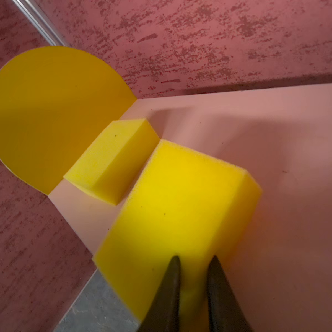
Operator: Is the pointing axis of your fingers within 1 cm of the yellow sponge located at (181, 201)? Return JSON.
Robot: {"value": false}
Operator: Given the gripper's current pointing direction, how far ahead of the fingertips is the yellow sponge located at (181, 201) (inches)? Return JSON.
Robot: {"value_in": 0.8}
